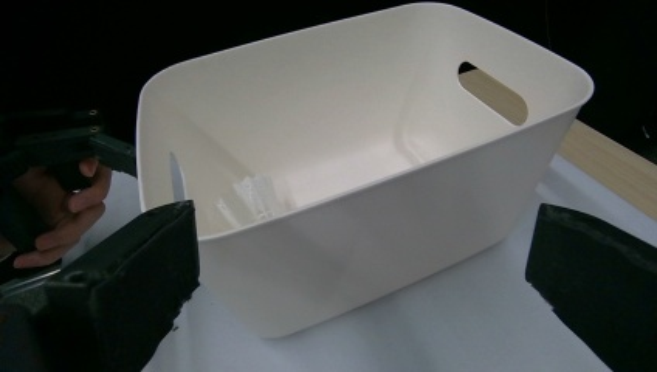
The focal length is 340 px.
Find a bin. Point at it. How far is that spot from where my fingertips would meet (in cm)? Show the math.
Where the fingertips would meet: at (354, 211), depth ~ 11.2 cm
Bin: at (372, 225), depth ~ 17.7 cm
Forward = object depth - fingertip depth = 17.7 - 11.2 = 6.5 cm
Right of the fingertips ~ 1.5 cm
Down from the fingertips ~ 1.2 cm
Straight-line distance = sqrt(forward**2 + right**2 + down**2) = sqrt(6.5**2 + 1.5**2 + 1.2**2) = 6.8 cm
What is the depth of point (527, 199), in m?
0.24
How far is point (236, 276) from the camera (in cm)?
16.9
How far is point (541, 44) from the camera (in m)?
1.05
